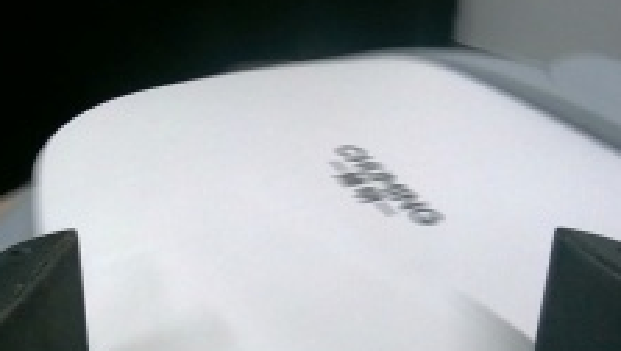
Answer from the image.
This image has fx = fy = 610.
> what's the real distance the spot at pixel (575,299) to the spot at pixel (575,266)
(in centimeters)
0.5 centimeters
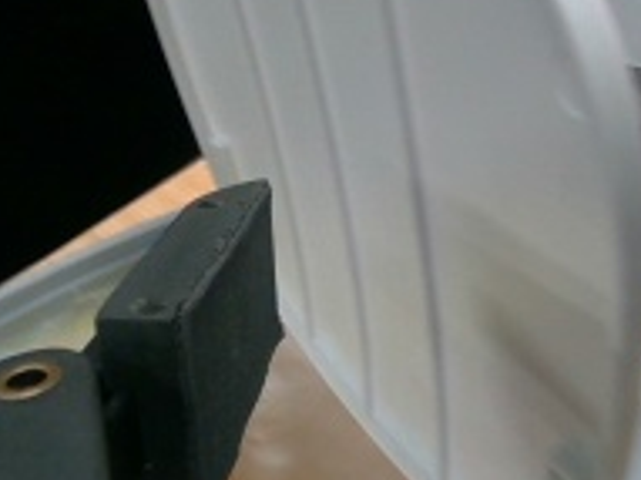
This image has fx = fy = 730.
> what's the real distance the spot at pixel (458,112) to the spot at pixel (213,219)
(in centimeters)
3.5 centimeters
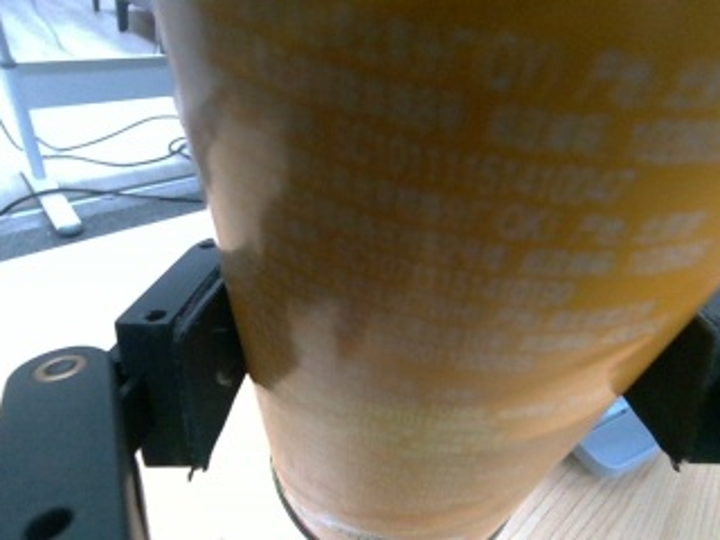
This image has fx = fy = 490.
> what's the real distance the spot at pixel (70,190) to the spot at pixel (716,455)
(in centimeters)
184.3 centimeters
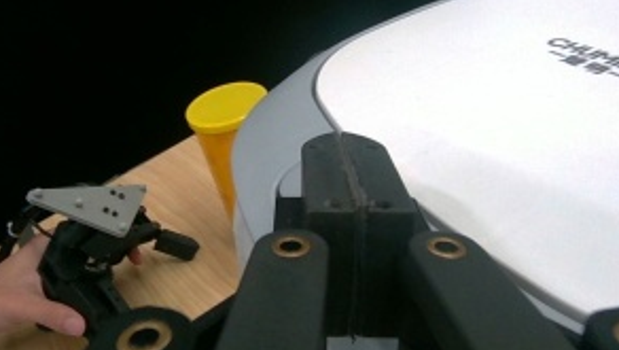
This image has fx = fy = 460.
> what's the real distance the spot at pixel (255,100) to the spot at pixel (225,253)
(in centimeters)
16.5 centimeters
